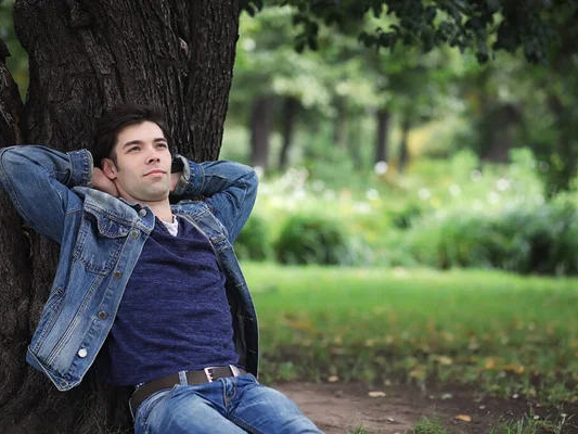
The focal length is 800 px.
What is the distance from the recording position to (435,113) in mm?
27244

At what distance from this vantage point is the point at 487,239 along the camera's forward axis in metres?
13.0

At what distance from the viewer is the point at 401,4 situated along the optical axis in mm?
5057

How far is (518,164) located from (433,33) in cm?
1309

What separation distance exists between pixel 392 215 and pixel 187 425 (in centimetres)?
1248

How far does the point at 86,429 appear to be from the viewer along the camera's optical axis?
3.55 meters

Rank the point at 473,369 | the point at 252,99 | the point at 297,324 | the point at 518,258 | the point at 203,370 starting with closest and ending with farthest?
the point at 203,370 → the point at 473,369 → the point at 297,324 → the point at 518,258 → the point at 252,99

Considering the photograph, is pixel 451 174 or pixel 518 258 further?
pixel 451 174

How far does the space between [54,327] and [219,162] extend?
45.3 inches

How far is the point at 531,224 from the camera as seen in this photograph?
42.1ft

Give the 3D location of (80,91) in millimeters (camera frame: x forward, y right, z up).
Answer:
(3591, -937, 564)

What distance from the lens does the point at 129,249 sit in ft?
10.6

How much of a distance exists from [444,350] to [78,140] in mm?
3879

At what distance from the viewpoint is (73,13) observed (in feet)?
11.6

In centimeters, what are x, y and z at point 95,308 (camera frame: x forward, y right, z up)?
(313, -76, -36)

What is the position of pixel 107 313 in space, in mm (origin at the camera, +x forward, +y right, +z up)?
(3136, -712, -377)

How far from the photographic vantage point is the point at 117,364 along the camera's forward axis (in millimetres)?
3167

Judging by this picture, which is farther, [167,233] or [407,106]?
[407,106]

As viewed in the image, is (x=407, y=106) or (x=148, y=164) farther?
(x=407, y=106)

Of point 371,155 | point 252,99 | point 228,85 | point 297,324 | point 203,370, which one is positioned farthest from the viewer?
point 371,155

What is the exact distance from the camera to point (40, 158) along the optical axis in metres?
3.22

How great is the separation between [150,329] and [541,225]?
421 inches

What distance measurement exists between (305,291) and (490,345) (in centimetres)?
351
